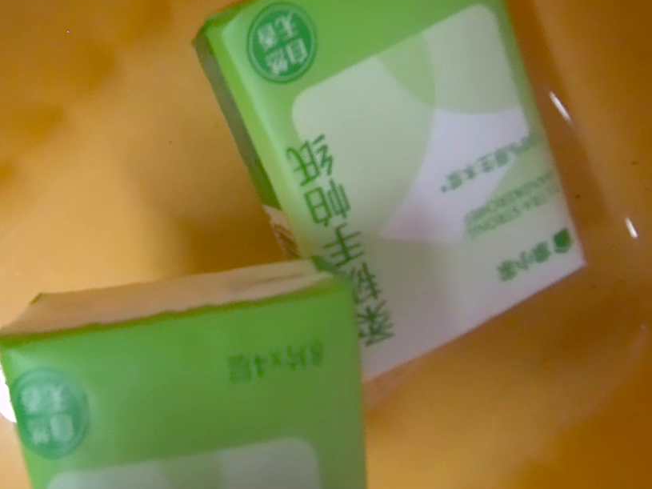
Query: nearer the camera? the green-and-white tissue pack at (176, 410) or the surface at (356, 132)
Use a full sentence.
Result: Comparing the green-and-white tissue pack at (176, 410) and the surface at (356, 132), the smaller distance from the camera belongs to the green-and-white tissue pack at (176, 410).
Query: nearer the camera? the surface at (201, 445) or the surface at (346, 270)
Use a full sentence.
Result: Comparing the surface at (201, 445) and the surface at (346, 270), the smaller distance from the camera belongs to the surface at (201, 445).
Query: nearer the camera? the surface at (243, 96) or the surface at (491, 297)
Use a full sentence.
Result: Comparing the surface at (243, 96) and the surface at (491, 297), the smaller distance from the camera belongs to the surface at (243, 96).
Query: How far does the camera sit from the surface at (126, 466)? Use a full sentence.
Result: From the lens, the surface at (126, 466) is about 7.2 cm away.
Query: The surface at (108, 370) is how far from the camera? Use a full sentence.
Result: The surface at (108, 370) is at a depth of 7.0 cm.
